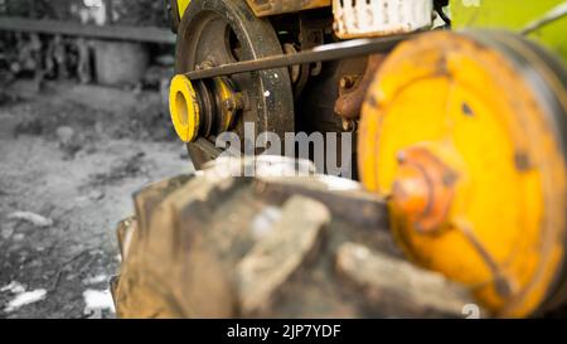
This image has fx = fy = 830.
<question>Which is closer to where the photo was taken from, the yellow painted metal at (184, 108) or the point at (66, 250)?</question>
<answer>the yellow painted metal at (184, 108)</answer>
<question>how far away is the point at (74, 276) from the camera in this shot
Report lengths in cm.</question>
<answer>154.3 cm</answer>
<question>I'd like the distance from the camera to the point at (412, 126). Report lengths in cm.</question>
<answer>78.3 cm</answer>
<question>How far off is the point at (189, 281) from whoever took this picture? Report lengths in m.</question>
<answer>0.759 m</answer>
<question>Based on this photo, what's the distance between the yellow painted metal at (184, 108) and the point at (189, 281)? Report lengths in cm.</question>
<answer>66.7 cm</answer>
